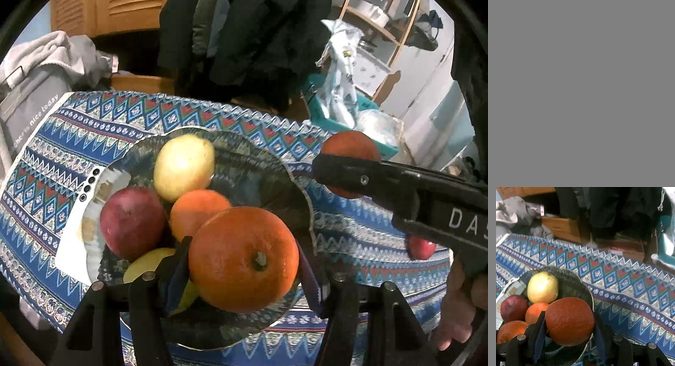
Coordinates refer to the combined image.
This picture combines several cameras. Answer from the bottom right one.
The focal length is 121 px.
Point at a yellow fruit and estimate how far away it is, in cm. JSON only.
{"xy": [542, 286], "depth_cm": 23.9}
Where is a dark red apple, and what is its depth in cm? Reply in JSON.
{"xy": [514, 308], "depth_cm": 23.6}
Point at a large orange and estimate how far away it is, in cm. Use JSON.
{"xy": [510, 331], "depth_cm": 12.8}
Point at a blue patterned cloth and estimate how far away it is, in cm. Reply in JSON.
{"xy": [642, 314], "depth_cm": 19.5}
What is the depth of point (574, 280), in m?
0.246
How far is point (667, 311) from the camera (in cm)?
18.8
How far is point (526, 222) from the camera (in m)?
0.668
